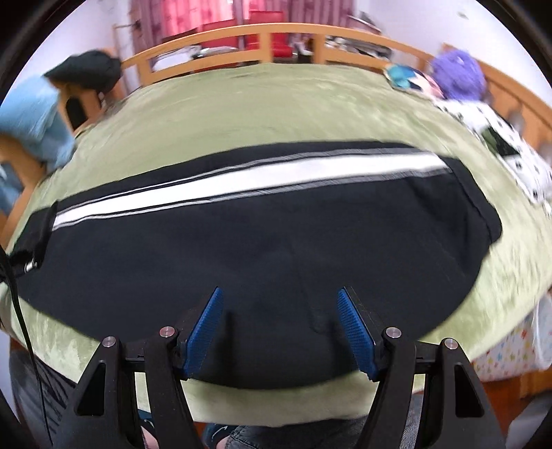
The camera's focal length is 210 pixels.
Input: So how far away from us is pixel (265, 181) in this picture (meters)? Roughly is fine.
Output: 0.24
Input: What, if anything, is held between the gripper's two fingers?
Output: Nothing is held; the fingers are open and apart.
Input: Roughly how far is pixel (149, 153) from the green blanket at (276, 111) in the actual scene (meters)? Roughly is fine.
Output: 0.30
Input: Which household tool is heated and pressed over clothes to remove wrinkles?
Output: An iron is used to remove wrinkles from clothes.
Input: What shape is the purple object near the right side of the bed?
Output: It is roughly round, like a ball.
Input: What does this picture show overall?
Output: A fisheye view from a two-fingered gripper shows a black garment with white stripes laid out on a pale green bed cover, with a wooden frame around the bed.
